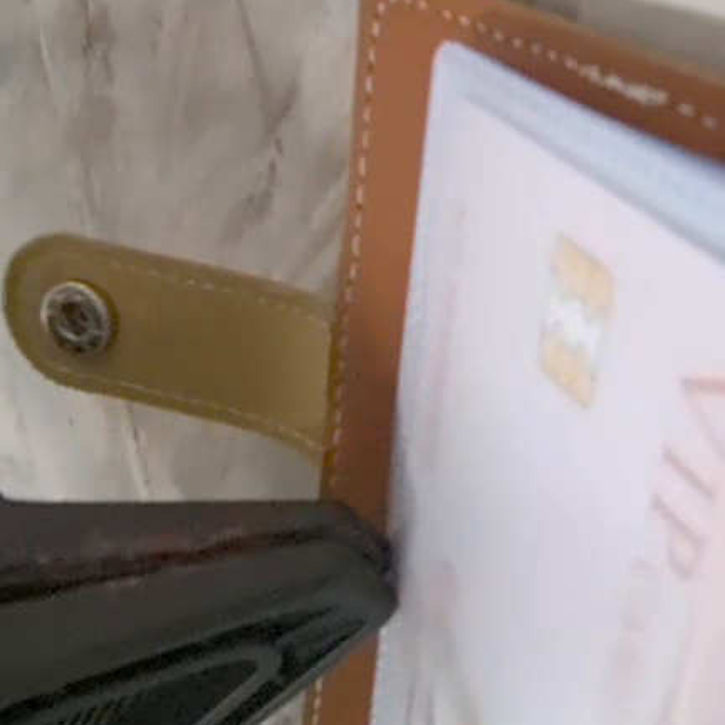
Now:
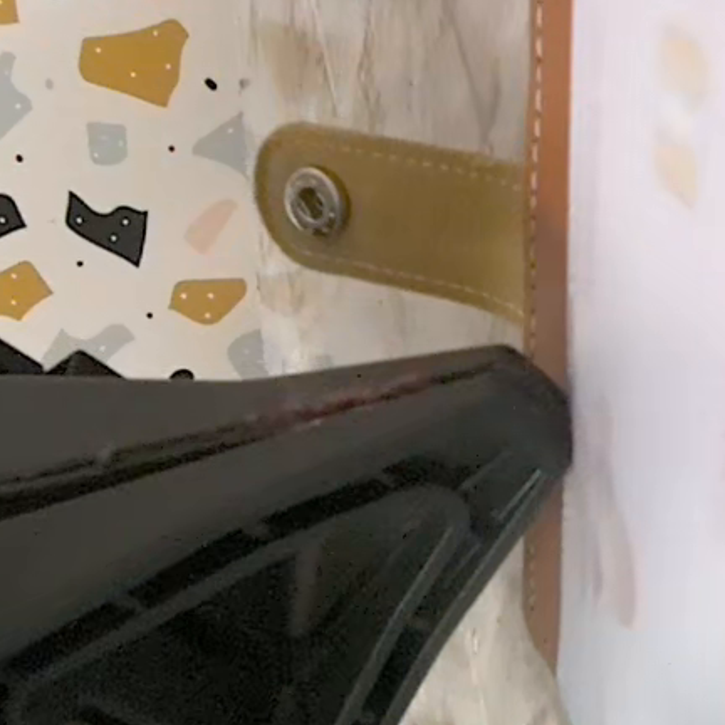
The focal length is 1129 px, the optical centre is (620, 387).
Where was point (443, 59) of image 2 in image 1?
[215, 20]
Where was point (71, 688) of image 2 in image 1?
moved
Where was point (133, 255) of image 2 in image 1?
out of view
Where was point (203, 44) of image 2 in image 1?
out of view
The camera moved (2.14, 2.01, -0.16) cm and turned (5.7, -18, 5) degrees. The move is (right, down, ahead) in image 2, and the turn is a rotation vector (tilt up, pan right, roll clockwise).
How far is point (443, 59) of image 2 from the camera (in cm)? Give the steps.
Match in image 1: (215, 20)
Lens distortion: small, but non-square pixels can throw off triangulation
Depth ≈ 19.1 cm
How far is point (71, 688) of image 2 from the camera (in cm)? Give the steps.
Match in image 1: it moved, so can't triangulate
Depth ≈ 12.5 cm
